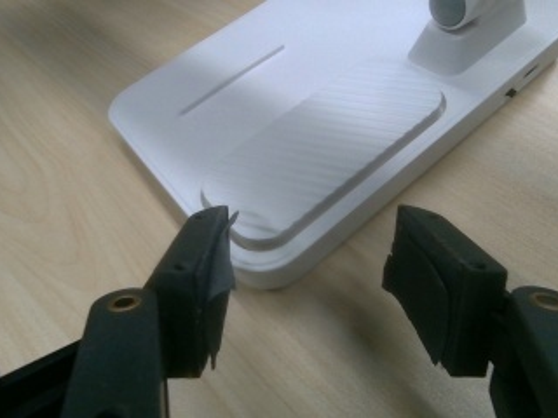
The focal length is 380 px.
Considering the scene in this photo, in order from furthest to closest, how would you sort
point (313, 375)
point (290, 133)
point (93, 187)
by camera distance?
point (93, 187) → point (290, 133) → point (313, 375)

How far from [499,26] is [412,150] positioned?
0.063 metres

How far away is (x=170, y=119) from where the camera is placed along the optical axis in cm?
15.5

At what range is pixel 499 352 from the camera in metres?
0.065

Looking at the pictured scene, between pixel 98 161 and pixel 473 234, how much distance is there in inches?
6.13

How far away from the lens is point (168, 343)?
0.069m

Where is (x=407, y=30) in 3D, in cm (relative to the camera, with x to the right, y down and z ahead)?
(5.4, -7.5, 15.8)

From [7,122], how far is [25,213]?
0.067m

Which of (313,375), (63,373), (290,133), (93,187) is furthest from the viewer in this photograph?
(93,187)

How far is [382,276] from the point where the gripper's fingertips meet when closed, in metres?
0.031

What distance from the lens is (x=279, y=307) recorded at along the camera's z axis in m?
0.122

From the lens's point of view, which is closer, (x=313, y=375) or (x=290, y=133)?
(x=313, y=375)

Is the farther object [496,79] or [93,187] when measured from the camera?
[93,187]

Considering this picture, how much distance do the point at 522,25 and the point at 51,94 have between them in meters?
0.224

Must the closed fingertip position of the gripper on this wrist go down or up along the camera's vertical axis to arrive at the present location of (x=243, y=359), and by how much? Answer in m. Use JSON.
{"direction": "down", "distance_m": 0.040}

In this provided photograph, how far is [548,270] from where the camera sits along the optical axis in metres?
0.114

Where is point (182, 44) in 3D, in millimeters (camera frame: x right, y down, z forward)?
(-53, -90, 206)

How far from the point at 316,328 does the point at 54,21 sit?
0.835 feet

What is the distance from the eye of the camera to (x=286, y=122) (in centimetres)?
13.4

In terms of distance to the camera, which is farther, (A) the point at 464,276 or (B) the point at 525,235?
(B) the point at 525,235

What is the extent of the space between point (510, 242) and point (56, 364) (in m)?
0.126

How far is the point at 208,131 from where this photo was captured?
146mm

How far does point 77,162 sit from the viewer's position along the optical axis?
172 millimetres

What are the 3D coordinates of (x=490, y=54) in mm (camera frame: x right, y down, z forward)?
(79, -58, 141)

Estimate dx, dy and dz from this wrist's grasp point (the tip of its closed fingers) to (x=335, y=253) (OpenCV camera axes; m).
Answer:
(0.011, 0.009, 0.017)

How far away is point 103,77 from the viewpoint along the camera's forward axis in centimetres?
20.2

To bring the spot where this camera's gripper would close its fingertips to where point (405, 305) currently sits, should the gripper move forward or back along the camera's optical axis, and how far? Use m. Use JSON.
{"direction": "back", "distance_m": 0.025}
